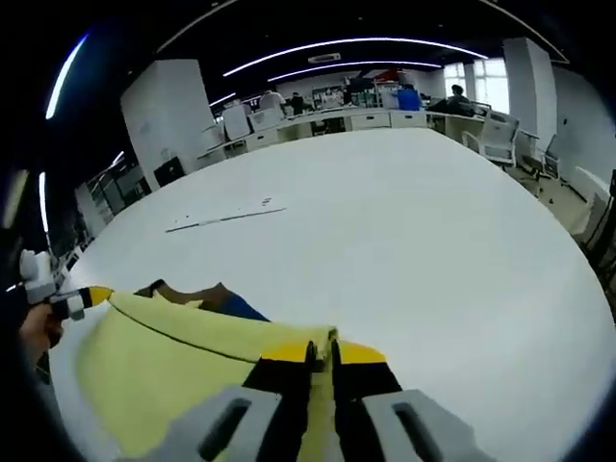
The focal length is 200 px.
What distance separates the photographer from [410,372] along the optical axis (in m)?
0.099

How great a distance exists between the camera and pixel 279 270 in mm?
193

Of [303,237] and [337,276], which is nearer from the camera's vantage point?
[337,276]

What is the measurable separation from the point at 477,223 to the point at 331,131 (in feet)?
14.965

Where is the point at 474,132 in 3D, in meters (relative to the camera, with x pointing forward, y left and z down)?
(1.527, -1.775, -1.300)

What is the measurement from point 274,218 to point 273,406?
247mm

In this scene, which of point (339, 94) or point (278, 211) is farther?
point (339, 94)

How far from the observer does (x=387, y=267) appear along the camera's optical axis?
17.0 cm

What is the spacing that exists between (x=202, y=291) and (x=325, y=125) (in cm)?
462.8

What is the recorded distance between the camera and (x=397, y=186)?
11.15 inches

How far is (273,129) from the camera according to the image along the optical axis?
1818mm

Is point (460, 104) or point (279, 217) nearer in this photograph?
point (279, 217)

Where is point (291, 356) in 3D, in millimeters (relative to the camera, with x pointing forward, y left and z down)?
(86, 13, 52)

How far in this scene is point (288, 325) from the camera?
0.126 metres

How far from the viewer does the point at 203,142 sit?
195.4 centimetres

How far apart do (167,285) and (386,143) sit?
59.1cm

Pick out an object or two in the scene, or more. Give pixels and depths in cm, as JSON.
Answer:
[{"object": "thin pale strip", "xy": [209, 221], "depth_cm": 32.1}, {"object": "table", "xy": [433, 241], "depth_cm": 18.1}, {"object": "garment", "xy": [183, 366], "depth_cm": 11.8}]

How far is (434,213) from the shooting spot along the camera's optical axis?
215mm
